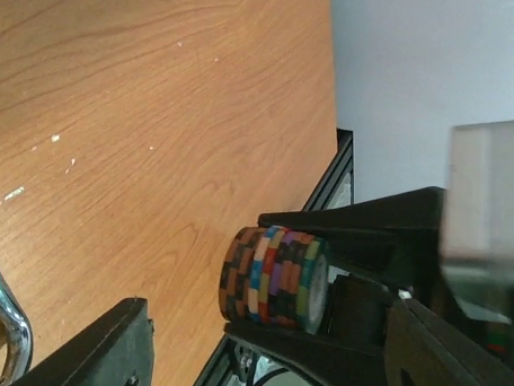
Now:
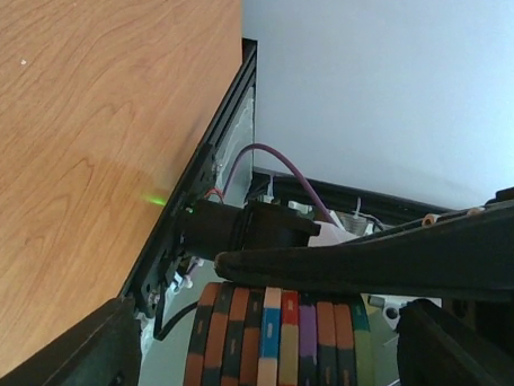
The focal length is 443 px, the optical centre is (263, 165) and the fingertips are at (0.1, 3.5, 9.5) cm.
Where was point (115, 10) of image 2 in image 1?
[220, 109]
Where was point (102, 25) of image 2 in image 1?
[209, 120]
